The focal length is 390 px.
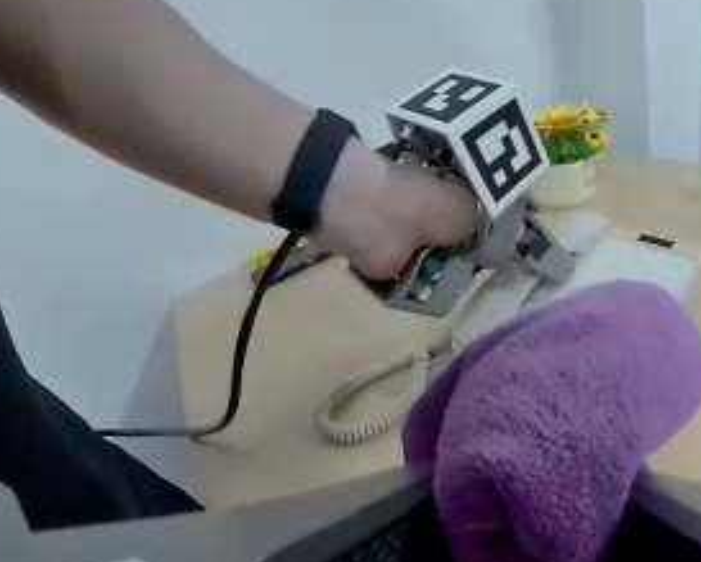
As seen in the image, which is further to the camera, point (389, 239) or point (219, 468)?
point (219, 468)

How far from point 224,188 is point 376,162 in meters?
0.09

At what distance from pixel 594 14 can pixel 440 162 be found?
1241 mm

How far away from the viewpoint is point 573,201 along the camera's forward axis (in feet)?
1.89

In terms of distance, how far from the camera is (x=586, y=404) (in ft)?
0.23

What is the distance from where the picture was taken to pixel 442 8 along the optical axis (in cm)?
85.7

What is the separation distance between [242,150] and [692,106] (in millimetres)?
1672

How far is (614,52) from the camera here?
0.93 metres

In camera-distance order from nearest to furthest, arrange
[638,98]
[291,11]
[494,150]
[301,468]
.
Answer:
1. [494,150]
2. [301,468]
3. [291,11]
4. [638,98]

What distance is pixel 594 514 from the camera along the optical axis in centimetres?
6.4

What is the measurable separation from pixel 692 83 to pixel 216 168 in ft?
5.53

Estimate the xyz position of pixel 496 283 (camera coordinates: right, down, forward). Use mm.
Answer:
(124, 2, 323)

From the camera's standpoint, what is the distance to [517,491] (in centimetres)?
6.8

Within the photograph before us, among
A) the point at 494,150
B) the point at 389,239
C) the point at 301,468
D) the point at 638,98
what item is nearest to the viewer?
the point at 494,150

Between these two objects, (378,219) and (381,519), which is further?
(378,219)

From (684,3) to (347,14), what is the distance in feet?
3.98

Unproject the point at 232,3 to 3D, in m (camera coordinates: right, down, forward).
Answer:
(-0.269, -0.515, 0.715)

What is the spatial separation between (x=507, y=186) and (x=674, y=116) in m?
1.38

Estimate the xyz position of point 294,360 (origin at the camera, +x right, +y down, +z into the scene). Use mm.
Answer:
(-67, 91, 477)

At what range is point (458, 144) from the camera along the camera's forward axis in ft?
0.69

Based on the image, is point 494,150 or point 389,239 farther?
point 389,239

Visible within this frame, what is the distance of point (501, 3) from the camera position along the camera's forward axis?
904mm

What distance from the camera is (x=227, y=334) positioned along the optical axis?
59.9 cm
